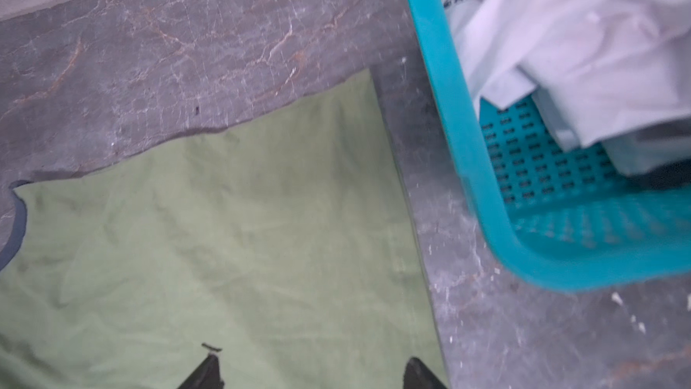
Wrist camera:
Operator: If this photo were flipped top-to-bottom, on which side would the green cloth near (238, 241) appear, left or right?
Robot: Left
Operator: Where should a highlight box go to cover the green cloth near (238, 241), left or right?
Robot: Left
